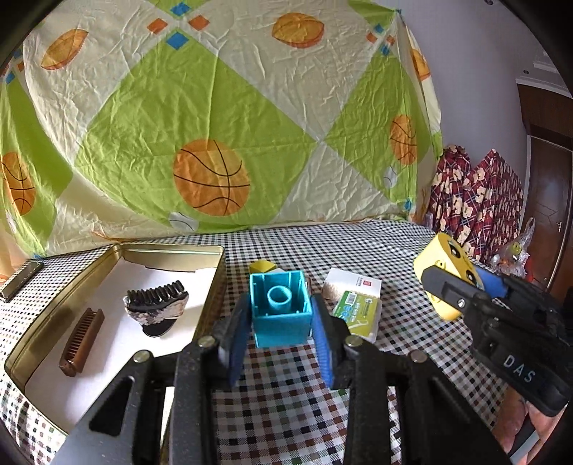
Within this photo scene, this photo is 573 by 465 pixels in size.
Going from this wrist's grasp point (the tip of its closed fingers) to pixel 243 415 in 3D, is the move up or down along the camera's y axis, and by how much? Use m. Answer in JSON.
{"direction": "down", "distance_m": 0.099}

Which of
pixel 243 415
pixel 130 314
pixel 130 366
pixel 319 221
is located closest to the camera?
pixel 130 366

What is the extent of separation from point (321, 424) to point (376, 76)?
712mm

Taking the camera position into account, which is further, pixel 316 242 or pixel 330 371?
pixel 316 242

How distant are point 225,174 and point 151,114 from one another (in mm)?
198

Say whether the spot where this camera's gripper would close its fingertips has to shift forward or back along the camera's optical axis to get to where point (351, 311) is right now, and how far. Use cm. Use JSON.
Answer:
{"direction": "forward", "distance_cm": 8.9}

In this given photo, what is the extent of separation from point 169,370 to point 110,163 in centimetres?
42.8

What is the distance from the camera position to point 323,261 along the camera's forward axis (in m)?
0.378

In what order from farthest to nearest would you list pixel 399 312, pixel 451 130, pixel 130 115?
pixel 451 130 → pixel 130 115 → pixel 399 312

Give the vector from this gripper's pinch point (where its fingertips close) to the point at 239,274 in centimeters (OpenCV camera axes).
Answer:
(-6.2, 1.2, 20.1)

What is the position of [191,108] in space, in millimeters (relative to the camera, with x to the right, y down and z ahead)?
(-167, -256, 328)

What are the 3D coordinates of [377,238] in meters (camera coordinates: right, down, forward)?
(0.228, -0.013, 0.478)

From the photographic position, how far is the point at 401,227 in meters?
0.527

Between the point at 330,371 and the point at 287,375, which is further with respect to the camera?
the point at 287,375

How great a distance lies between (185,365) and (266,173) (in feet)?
1.378

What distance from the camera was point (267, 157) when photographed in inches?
16.68

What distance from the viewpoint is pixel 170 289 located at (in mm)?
208

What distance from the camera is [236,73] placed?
0.329 m

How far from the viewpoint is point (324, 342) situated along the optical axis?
81mm

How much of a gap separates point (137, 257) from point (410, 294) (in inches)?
17.09

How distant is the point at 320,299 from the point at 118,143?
1.428 ft

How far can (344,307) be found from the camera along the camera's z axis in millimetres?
224

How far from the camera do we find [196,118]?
13.41 inches

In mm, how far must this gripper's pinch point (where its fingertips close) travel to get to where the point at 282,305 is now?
14

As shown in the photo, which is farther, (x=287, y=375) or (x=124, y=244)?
(x=124, y=244)

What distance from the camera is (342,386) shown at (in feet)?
0.219

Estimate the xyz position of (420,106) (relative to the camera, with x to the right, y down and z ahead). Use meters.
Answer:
(0.480, -0.471, 0.519)
